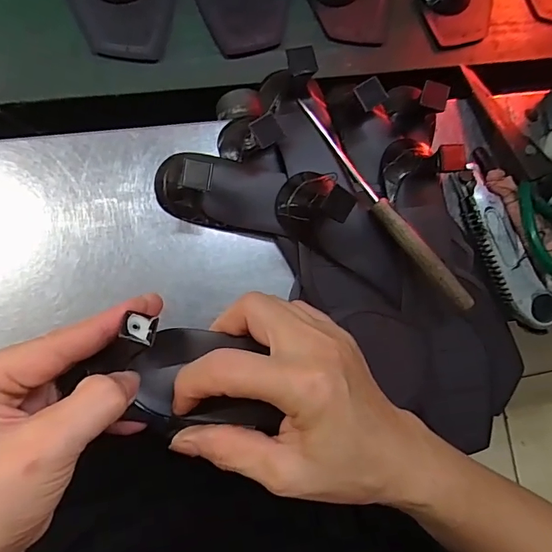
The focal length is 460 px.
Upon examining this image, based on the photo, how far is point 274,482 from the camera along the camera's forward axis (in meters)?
0.224

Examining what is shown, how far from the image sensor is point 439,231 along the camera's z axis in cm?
37.3

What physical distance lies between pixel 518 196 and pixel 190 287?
0.280 meters

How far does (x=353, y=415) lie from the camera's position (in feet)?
0.726

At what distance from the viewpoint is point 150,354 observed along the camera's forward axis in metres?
0.249

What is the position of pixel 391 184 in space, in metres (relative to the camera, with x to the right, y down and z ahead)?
(0.090, -0.071, 0.359)

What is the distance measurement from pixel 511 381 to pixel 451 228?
14.6cm

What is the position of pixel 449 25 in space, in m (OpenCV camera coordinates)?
(0.161, -0.233, 0.432)

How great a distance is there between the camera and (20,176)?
33.6 cm

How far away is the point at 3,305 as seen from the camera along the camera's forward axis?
0.325 m

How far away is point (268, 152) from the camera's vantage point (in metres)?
0.360

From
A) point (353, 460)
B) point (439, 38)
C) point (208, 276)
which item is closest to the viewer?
point (353, 460)

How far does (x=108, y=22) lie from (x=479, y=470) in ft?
1.394

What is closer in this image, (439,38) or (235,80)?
(235,80)

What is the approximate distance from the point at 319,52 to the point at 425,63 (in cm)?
9.9

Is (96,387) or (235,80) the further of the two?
(235,80)

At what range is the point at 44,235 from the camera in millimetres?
334

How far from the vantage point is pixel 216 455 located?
0.766ft

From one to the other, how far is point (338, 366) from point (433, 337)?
0.163 metres

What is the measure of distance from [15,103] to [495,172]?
39.8cm

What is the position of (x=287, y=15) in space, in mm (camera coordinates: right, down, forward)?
(10, -227, 405)

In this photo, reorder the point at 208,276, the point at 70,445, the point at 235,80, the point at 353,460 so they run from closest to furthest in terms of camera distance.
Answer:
the point at 70,445 → the point at 353,460 → the point at 208,276 → the point at 235,80

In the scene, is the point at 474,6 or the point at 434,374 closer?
the point at 434,374
